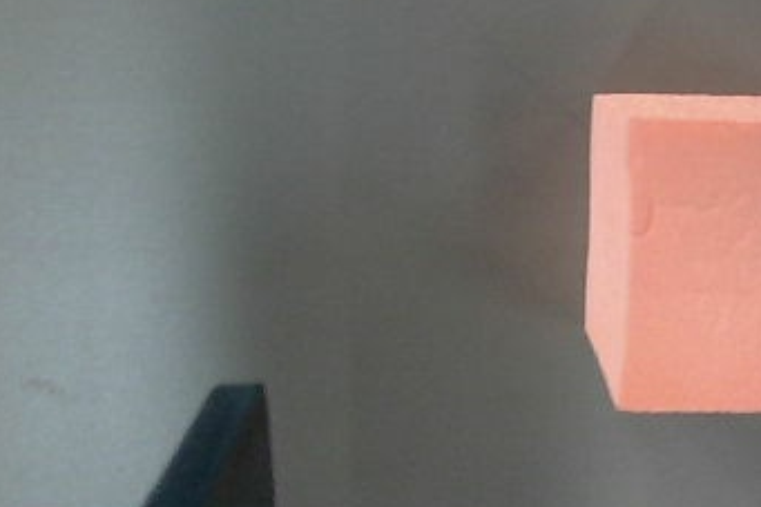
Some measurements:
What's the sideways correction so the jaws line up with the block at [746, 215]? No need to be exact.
right 0.04 meters
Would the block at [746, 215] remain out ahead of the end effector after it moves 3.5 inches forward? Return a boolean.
false
